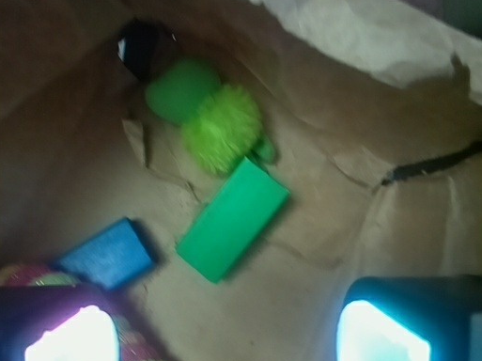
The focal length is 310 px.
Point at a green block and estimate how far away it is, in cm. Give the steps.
Position in the image: (251, 197)
Edges: (195, 268), (268, 175)
Apparent size = sqrt((268 - 195)^2 + (268 - 175)^2) = 118 px
Real size ≈ 6.4 cm
Depth = focal length * real size / apparent size = 310 * 6.4 / 118 = 16.8 cm
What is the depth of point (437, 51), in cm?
7.2
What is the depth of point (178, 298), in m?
0.181
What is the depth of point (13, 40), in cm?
10.3
